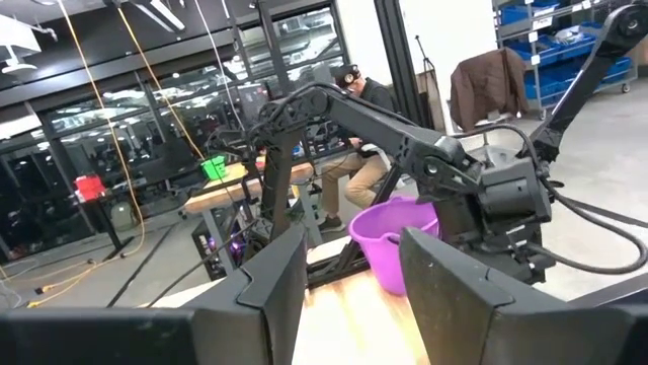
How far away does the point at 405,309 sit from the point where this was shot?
approx. 551 mm

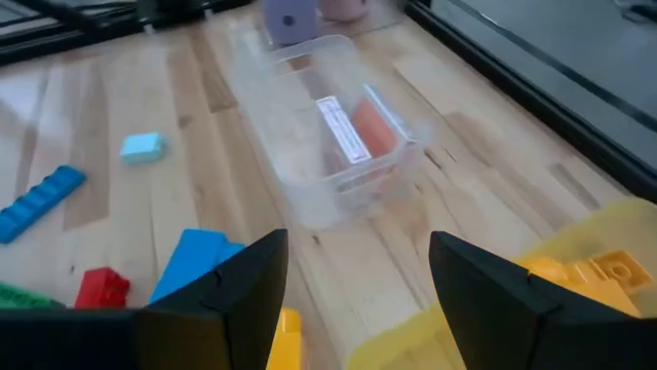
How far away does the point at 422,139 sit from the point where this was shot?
approx. 297 mm

